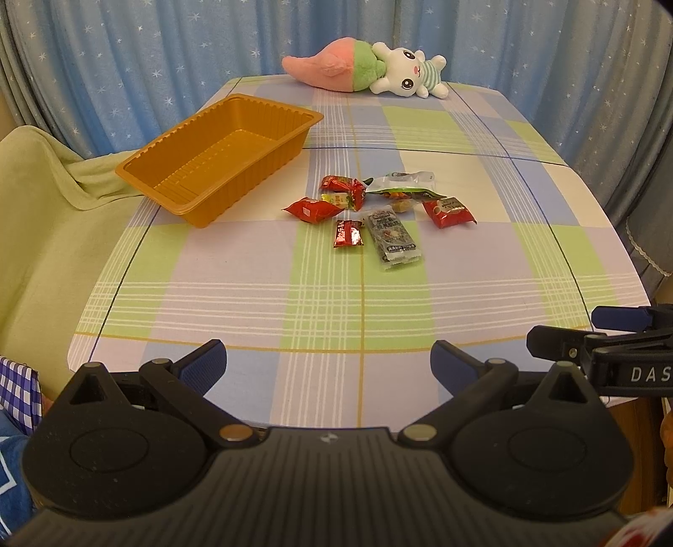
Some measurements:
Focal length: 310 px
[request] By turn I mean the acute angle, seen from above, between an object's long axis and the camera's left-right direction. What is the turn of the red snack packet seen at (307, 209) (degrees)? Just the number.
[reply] 11
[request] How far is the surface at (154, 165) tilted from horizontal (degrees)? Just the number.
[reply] 76
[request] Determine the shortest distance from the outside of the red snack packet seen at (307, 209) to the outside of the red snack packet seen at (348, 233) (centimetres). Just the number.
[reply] 1.1
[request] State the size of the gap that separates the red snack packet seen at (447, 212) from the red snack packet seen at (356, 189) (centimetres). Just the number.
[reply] 7.7
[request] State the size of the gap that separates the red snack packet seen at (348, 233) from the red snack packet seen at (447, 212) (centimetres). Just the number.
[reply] 8.8
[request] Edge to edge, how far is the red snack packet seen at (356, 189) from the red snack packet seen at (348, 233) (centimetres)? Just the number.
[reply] 3.3
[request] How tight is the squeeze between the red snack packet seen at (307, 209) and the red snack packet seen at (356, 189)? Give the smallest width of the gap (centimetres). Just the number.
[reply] 2.7
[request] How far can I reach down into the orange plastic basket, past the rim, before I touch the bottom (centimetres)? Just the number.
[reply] 6.4
